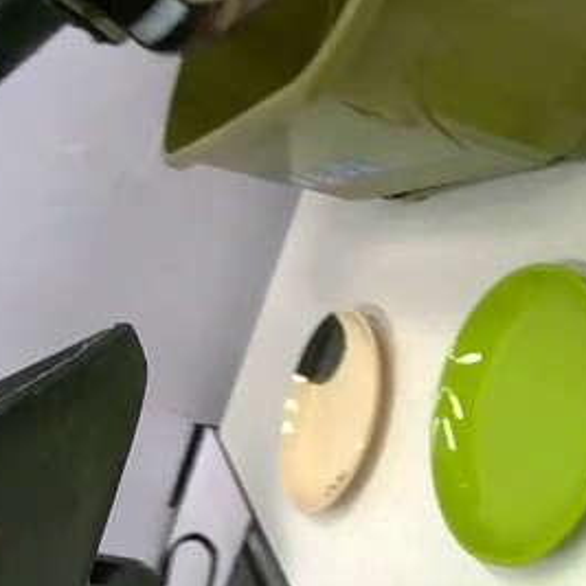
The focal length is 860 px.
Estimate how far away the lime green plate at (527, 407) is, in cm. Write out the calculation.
Physical span ≈ 14.9 cm
Edge pixels: (494, 563), (560, 268)
Span in the image = √((560 - 494)² + (563 - 268)²) = 302 px
Distance from the camera = focal length · physical span / span in the image = 860 · 14.9 / 302 = 42.4 cm
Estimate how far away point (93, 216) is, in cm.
82.6
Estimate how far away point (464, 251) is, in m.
0.56
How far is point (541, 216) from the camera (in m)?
0.49
